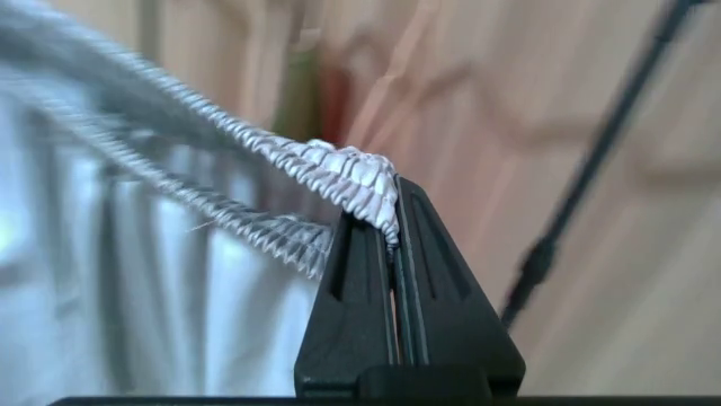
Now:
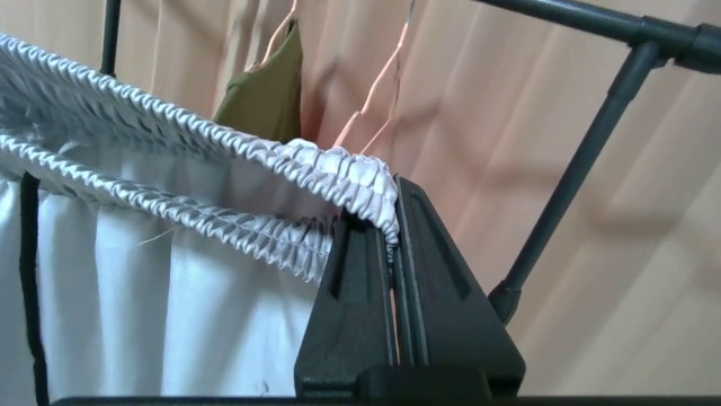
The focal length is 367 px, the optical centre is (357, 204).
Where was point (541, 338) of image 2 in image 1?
[586, 298]
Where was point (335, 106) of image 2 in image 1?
[362, 76]
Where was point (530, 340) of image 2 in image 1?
[574, 299]
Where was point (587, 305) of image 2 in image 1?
[635, 261]
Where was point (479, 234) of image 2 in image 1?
[517, 194]
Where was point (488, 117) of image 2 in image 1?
[521, 74]
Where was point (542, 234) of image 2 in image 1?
[581, 186]
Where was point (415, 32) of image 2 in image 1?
out of view
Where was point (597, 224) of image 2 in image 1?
[644, 177]
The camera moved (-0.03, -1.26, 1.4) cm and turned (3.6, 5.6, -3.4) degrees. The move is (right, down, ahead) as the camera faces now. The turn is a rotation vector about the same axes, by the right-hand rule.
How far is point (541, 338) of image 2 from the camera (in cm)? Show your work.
In image 1: (586, 298)
Lens distortion: small
With the camera's turn undone = (586, 298) rotated by (-3.6, -5.6, 3.4) degrees = (536, 329)
Disparity in y = 329 - 338 = -9 px, too small to triangulate
Depth ~ 66.7 cm
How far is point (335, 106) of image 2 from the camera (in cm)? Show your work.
In image 1: (362, 76)
Lens distortion: small
With the camera's turn undone = (362, 76) rotated by (-3.6, -5.6, 3.4) degrees = (333, 101)
Disparity in y = 101 - 106 = -5 px, too small to triangulate
Depth ~ 61.2 cm
